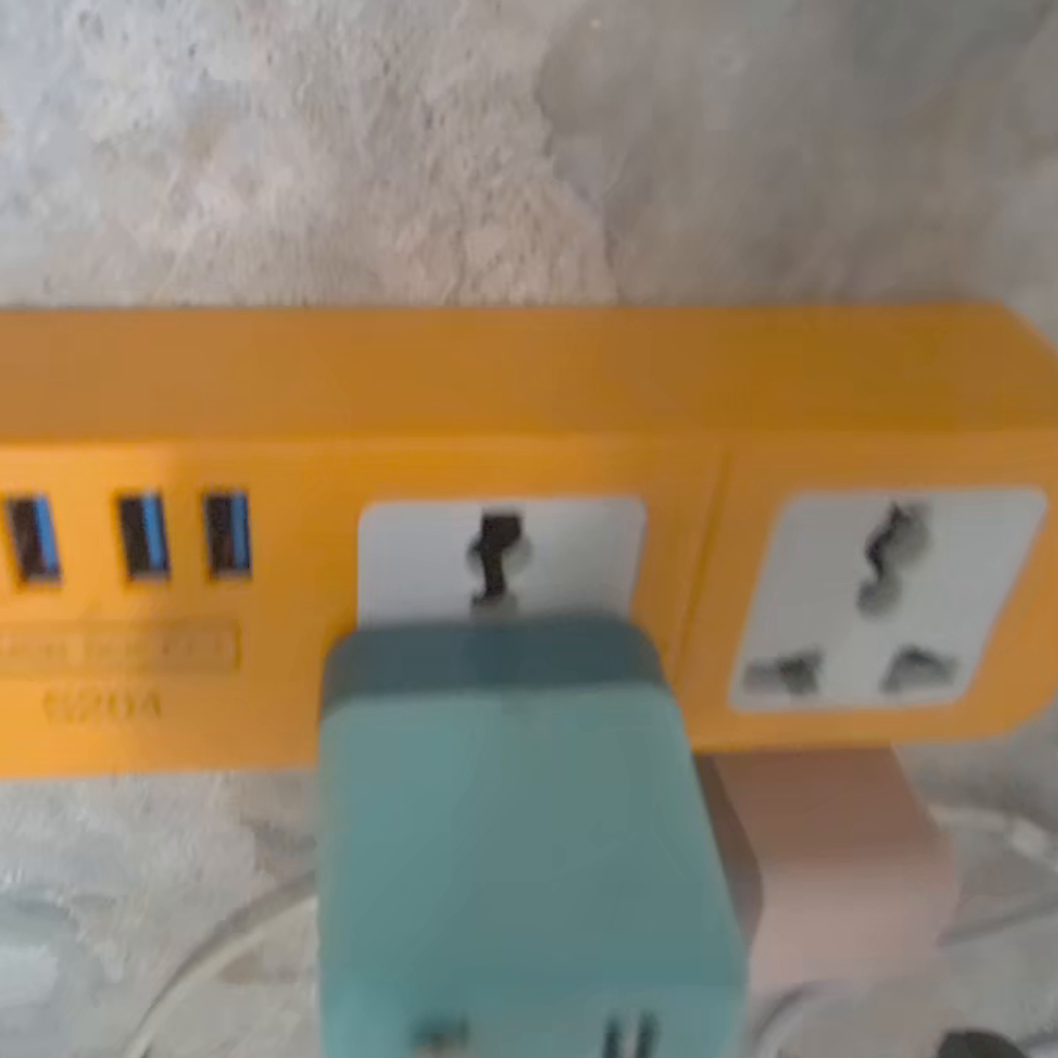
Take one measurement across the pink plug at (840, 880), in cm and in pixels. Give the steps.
Real span ≈ 3.2 cm
Endpoints: (818, 753), (859, 984)
Span in pixels = √((859 − 818)² + (984 − 753)²) = 235 px
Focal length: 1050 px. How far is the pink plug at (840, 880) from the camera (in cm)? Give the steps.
Distance = focal length × real span ÷ span in pixels = 1050 × 3.2 ÷ 235 = 14.3 cm
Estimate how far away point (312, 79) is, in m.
0.127
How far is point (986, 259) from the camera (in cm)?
14.7
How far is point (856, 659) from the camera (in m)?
0.138
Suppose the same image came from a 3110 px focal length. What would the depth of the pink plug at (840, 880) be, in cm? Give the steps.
Distance = focal length × real span ÷ span in pixels = 3110 × 3.2 ÷ 235 = 42.3 cm
